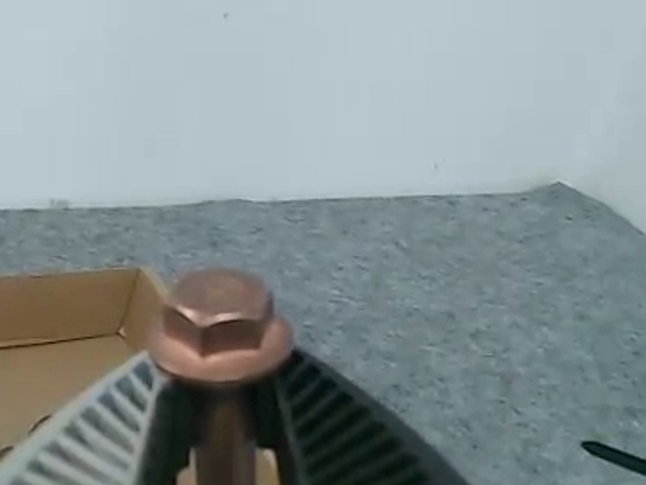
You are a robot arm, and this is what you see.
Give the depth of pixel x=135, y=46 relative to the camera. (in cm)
About 55.2 cm.
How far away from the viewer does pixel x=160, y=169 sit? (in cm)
About 62.0 cm.
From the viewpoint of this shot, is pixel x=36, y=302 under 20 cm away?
No.
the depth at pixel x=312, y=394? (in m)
About 0.103 m.
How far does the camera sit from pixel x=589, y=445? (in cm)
About 46.7 cm.
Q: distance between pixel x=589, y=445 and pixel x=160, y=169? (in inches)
About 14.9 in.
